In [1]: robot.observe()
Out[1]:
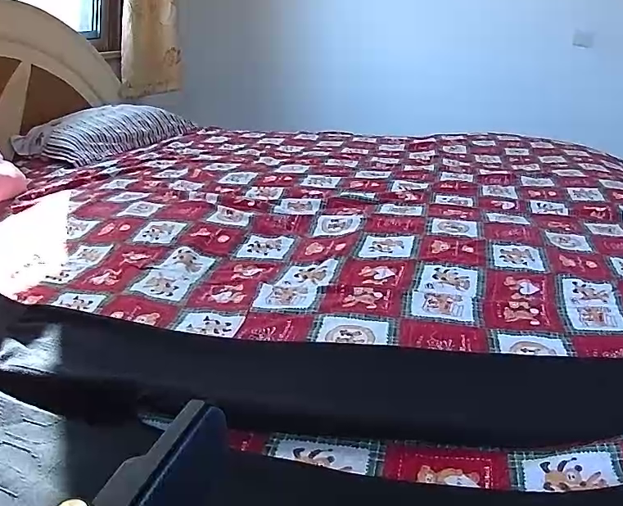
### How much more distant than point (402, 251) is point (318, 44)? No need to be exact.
166 centimetres farther.

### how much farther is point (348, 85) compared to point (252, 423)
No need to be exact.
by 203 centimetres

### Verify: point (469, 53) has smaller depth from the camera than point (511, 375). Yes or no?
no

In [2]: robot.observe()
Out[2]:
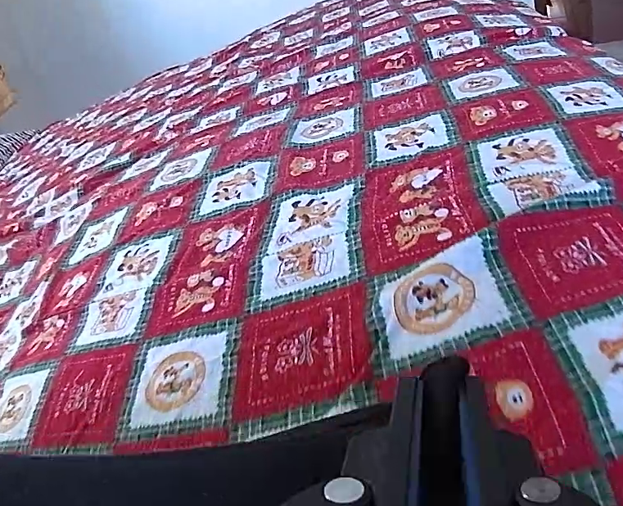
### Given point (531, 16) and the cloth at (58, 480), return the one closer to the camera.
The cloth at (58, 480), by the look of it.

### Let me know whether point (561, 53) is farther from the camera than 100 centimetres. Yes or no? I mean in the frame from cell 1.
yes

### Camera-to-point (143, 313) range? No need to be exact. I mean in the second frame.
Somewhere near 43 centimetres.

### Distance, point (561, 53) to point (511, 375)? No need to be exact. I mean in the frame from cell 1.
The distance is about 225 centimetres.

